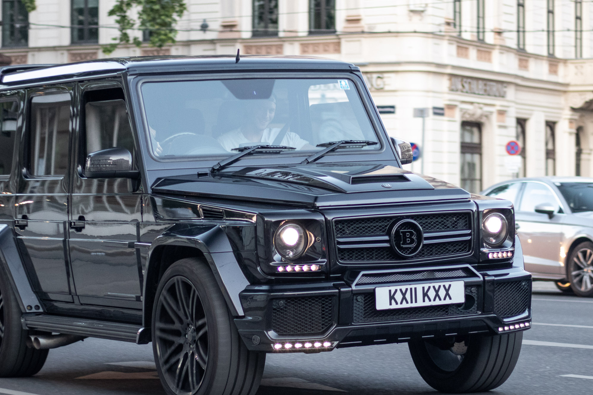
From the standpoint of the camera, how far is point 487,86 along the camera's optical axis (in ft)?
137

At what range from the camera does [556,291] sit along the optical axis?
20.7 meters

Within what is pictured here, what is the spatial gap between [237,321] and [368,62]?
3201cm

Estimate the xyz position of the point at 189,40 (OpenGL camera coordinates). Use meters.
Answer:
(-3.07, 4.52, -41.95)

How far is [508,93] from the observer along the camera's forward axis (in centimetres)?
4278

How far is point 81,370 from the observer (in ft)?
33.6

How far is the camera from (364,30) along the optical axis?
1534 inches

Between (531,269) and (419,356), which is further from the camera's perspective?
(531,269)

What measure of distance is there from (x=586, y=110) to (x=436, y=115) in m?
10.1

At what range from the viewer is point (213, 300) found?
7340 millimetres

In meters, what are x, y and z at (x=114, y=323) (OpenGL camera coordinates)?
(-1.05, -0.73, -8.45)

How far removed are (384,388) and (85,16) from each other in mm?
37391

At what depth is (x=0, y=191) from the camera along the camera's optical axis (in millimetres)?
9851

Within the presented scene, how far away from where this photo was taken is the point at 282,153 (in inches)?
330

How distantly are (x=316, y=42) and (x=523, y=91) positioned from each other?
24.8 feet

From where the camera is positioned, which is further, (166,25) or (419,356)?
(166,25)

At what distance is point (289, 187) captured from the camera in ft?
24.6

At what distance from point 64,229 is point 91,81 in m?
0.93

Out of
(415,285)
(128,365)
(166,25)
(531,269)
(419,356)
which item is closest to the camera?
(415,285)

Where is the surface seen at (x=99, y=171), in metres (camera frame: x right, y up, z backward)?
(-1.11, 0.15, -8.26)

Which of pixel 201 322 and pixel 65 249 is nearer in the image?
pixel 201 322

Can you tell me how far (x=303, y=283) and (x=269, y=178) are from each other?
70 centimetres

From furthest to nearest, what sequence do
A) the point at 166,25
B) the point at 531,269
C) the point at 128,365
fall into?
the point at 166,25
the point at 531,269
the point at 128,365
